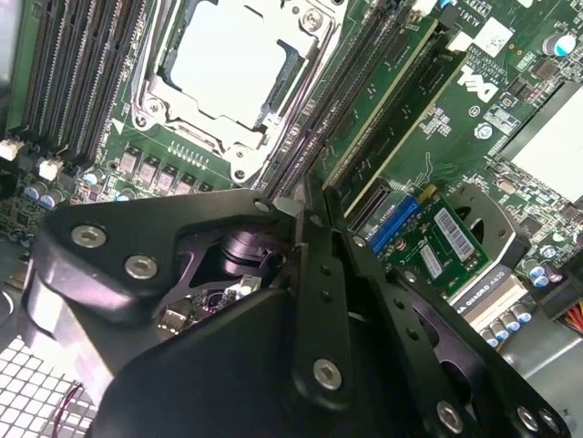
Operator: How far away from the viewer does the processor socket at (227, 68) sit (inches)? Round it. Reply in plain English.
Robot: Estimated at 6 inches.
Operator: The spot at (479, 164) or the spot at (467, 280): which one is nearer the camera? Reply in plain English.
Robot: The spot at (467, 280), it seems.
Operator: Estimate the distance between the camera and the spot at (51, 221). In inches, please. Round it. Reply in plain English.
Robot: Looks like 3 inches.
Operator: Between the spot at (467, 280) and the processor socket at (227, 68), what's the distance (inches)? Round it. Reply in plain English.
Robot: That's roughly 5 inches.
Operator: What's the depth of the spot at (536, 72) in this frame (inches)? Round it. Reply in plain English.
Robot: Approximately 6 inches.
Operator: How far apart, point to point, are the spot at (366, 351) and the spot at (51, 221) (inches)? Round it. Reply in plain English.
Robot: Roughly 3 inches in a straight line.
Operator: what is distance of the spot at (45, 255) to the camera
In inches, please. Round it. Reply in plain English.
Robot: I'd say 3 inches.
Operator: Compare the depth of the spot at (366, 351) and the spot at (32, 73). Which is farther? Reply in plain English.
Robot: The spot at (32, 73), I'd say.
